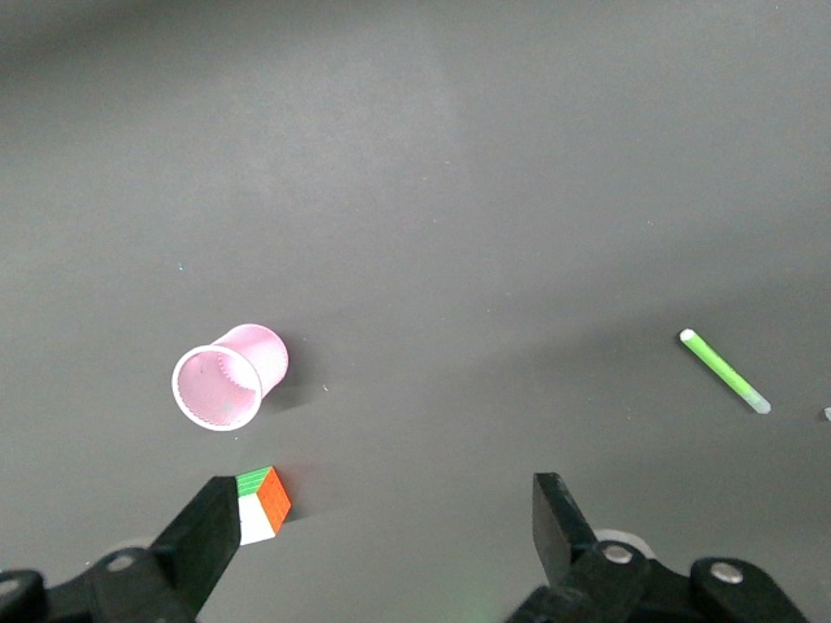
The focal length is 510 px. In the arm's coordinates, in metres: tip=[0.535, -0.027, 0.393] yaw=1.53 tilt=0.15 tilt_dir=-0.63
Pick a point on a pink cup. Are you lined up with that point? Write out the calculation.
Pink cup: pixel (223, 379)
Going straight down, the gripper lands at: (440, 296)
Error right in the image ~ -0.238 m
Error up in the image ~ -0.085 m
Image right, in the arm's axes = (cos(yaw), sin(yaw)) = (cos(1.53), sin(1.53)) = (0.041, 0.999)
Image up, in the arm's axes = (-sin(yaw), cos(yaw)) = (-0.999, 0.041)
Move = error right * image right + error up * image up = -0.238 * (0.041, 0.999) + (-0.085) * (-0.999, 0.041) = (0.075, -0.241) m
Target = tip + move = (0.535, -0.027) + (0.075, -0.241) = (0.610, -0.268) m
Distance to move = sqrt(0.075**2 + (-0.241)**2) = 0.252 m
Lined up (within 0.02 m)? 0.252 >= 0.02, so no
